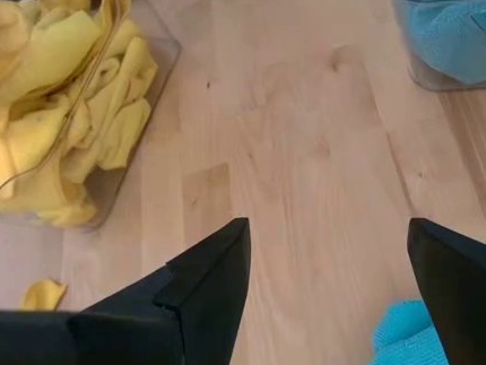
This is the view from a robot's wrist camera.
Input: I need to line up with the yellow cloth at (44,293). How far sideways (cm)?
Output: Left 25.0 cm.
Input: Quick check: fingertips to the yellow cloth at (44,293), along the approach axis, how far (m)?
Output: Approx. 0.188 m.
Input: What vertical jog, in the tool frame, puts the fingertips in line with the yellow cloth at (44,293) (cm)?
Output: Down 16.5 cm.
